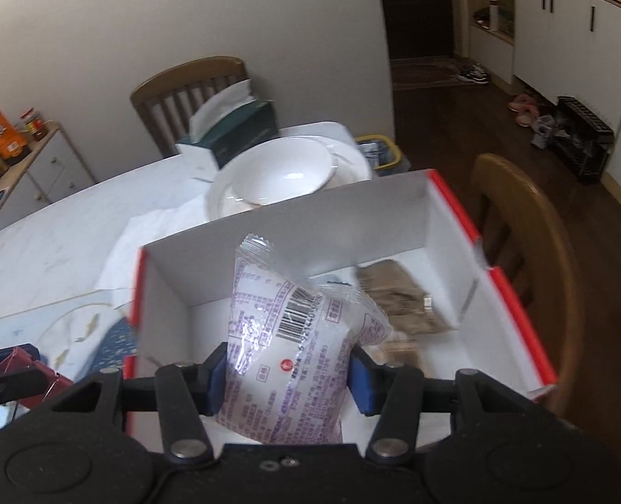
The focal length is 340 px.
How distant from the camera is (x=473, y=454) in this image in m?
0.050

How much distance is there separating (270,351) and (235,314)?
0.068 ft

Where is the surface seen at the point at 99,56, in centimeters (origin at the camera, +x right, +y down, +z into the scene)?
(-72.8, -70.9, 89.7)

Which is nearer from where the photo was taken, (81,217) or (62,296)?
(62,296)

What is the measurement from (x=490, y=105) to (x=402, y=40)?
98.2 cm

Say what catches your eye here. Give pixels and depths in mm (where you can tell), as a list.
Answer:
- bowl (285, 177): 390 mm
- clear purple-printed snack bag (289, 356)
- green tissue box (234, 135): 483 mm

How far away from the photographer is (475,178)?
1.551ft

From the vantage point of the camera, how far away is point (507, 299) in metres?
0.199

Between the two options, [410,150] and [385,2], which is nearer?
[410,150]

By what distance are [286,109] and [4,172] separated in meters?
1.139

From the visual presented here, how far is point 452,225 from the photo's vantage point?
0.267m

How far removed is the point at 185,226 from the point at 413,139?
5.382 feet

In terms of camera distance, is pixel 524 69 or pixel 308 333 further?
pixel 524 69

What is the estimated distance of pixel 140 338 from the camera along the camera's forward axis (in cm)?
24.2

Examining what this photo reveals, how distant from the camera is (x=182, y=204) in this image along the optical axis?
1.631 ft

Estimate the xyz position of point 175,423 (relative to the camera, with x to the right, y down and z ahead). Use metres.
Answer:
(-0.027, 0.035, 0.060)

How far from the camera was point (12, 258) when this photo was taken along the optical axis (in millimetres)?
541

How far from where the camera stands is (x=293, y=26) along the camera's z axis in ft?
3.201
